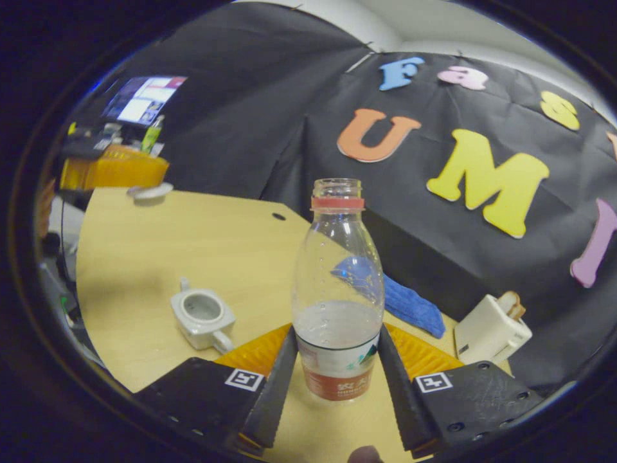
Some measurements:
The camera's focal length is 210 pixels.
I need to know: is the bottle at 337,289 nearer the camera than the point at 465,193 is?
Yep.

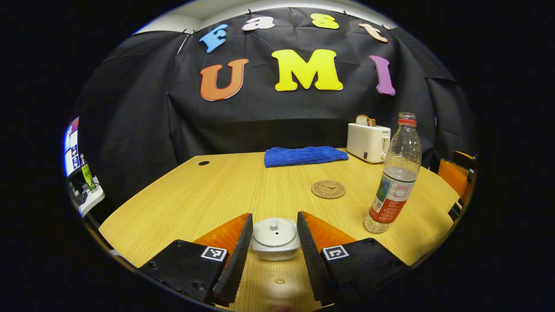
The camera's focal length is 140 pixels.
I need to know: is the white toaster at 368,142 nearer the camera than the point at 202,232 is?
Nope.

